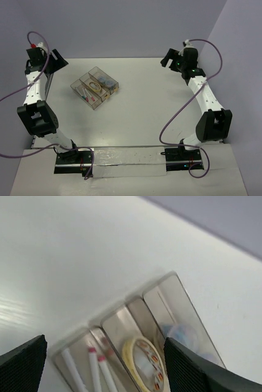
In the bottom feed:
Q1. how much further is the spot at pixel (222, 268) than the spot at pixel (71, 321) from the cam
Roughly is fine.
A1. 167 mm.

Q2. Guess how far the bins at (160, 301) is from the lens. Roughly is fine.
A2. 441 mm.

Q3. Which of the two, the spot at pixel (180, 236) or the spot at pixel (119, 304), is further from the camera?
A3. The spot at pixel (180, 236).

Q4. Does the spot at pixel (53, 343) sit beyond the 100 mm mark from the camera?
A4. Yes.

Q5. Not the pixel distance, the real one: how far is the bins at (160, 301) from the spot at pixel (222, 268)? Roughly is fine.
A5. 179 mm.

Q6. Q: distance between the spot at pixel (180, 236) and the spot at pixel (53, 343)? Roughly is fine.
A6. 309 mm.

